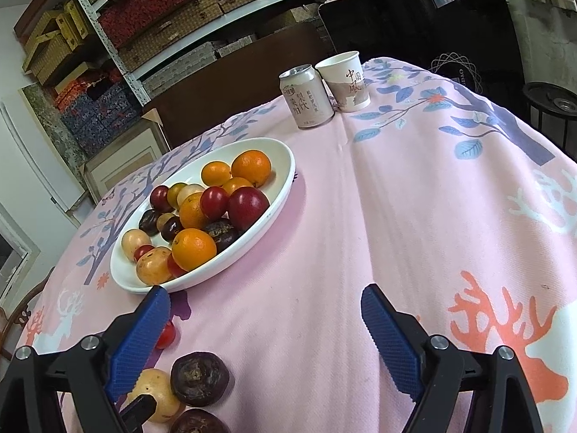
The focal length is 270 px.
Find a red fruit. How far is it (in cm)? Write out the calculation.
Position in the image: (248, 202)
Endpoints: (230, 221), (260, 191)
Size in the image = √((260 − 230)² + (221 − 191)²) = 42 px
Real size ≈ 3.8 cm
Distance = focal length × real size / size in the image = 270 × 3.8 / 42 = 24.4 cm
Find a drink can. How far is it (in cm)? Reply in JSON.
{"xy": [302, 85], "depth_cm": 34.8}
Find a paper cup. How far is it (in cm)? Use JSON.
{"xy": [342, 71], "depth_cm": 33.0}
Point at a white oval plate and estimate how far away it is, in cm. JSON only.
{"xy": [273, 185], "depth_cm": 30.2}
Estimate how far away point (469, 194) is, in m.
0.16
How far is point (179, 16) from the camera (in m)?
0.87
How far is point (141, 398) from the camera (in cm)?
12.3
